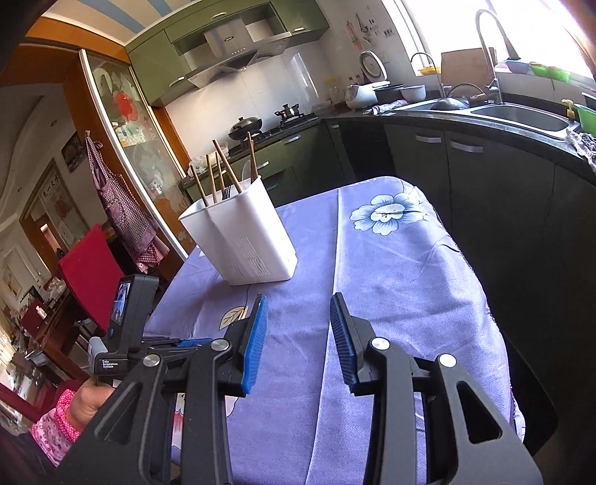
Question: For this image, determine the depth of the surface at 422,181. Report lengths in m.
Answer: Estimated at 0.83 meters.

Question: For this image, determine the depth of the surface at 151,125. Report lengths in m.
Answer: Estimated at 1.48 meters.

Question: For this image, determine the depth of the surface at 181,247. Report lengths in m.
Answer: Estimated at 1.37 meters.

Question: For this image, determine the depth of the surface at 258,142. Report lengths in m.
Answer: Estimated at 1.71 meters.

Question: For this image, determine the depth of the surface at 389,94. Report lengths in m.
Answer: Estimated at 1.00 meters.

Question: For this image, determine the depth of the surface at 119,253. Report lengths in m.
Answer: Estimated at 1.85 meters.

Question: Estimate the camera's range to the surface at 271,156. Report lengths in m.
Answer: That's 1.64 meters.

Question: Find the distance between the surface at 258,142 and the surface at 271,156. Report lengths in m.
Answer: About 0.21 meters apart.

